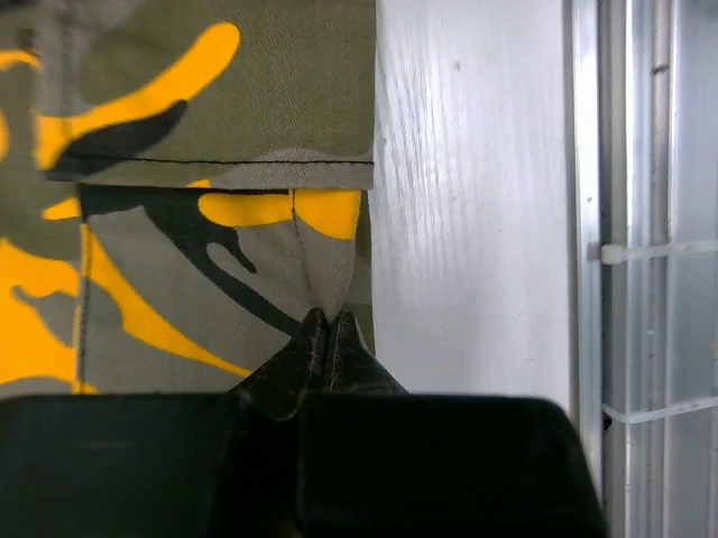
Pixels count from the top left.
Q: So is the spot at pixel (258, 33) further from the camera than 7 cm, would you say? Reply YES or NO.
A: YES
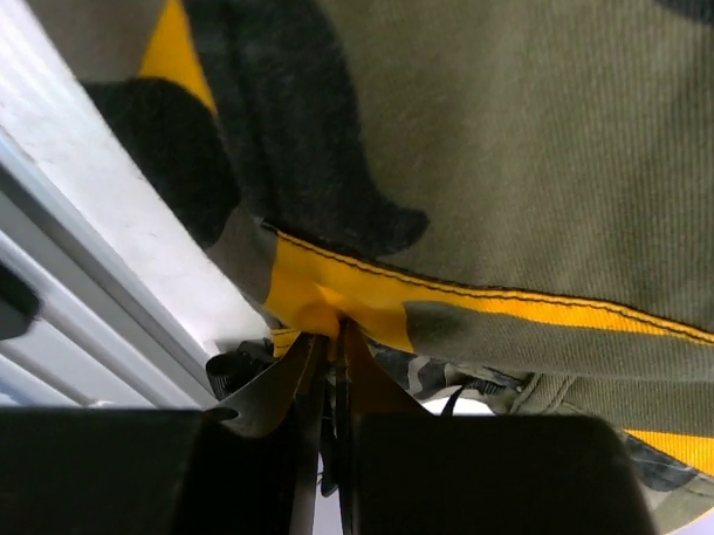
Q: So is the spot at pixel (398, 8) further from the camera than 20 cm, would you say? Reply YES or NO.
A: NO
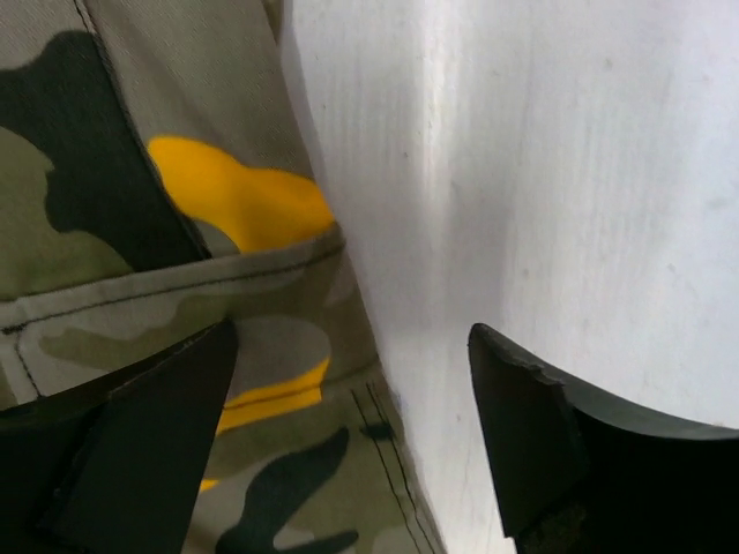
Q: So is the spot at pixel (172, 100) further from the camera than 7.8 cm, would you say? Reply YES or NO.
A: YES
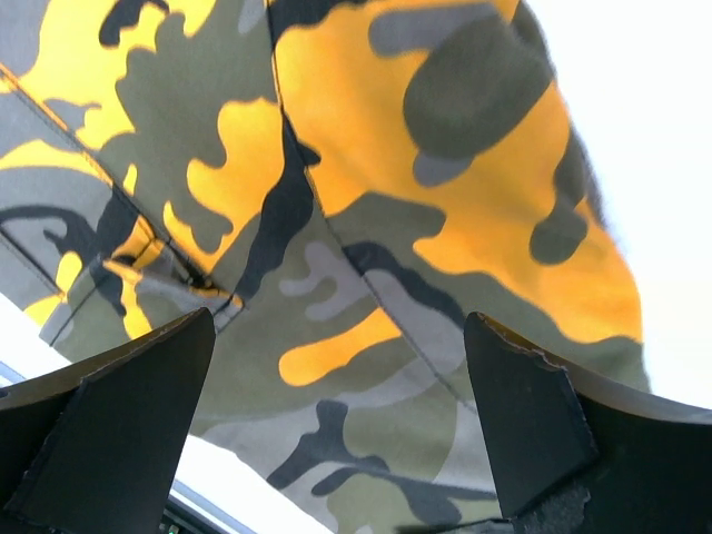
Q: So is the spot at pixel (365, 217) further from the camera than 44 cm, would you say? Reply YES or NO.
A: NO
